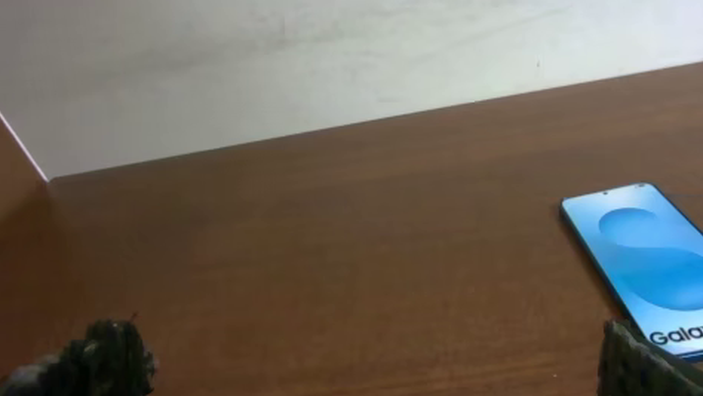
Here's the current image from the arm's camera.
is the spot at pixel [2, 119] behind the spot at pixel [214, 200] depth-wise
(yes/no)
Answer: Yes
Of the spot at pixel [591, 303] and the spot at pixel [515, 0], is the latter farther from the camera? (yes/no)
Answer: Yes
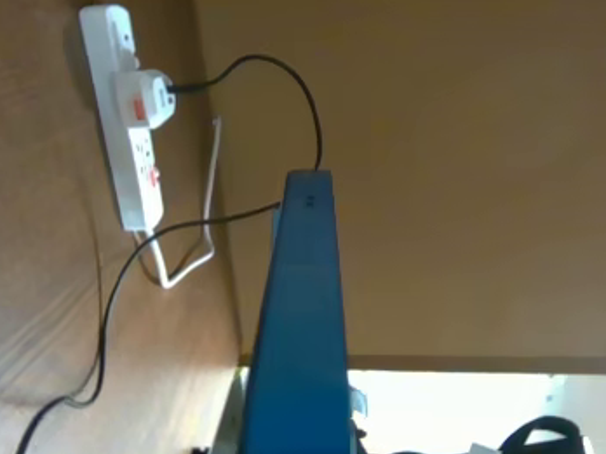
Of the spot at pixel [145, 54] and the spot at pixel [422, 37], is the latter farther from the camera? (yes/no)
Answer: Yes
